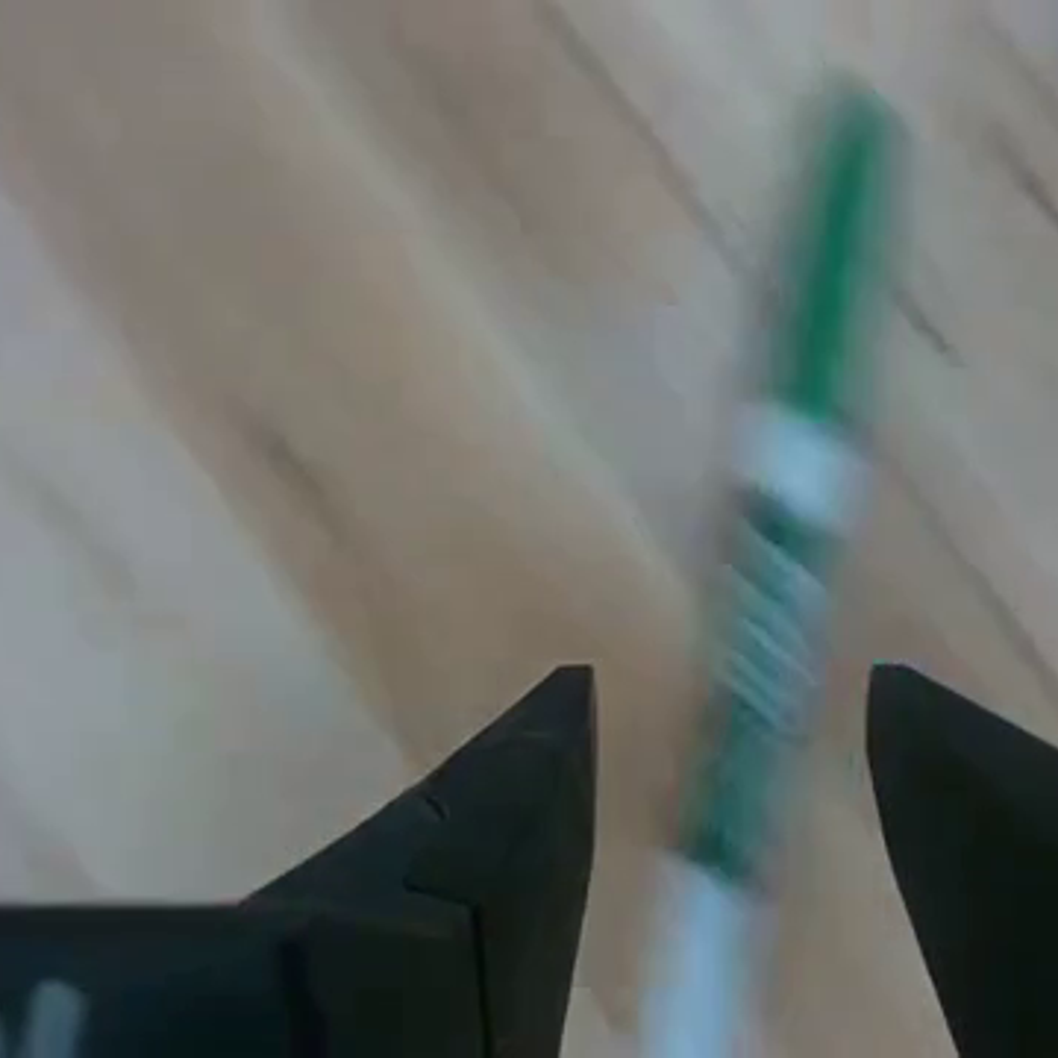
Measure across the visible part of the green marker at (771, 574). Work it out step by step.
Actual size ≈ 1.4 cm
Edges: (729, 568), (827, 584)
Size in pixels = √((827 - 729)² + (584 - 568)²) = 99 px
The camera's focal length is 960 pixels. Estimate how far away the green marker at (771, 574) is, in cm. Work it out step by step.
Distance from the camera = focal length × actual size / size in pixels = 960 × 1.4 / 99 = 13.6 cm
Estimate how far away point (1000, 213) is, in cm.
14.1
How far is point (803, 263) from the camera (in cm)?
13.8
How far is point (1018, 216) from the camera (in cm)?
14.1
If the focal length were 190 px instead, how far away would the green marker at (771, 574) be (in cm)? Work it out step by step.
Distance from the camera = focal length × actual size / size in pixels = 190 × 1.4 / 99 = 2.7 cm
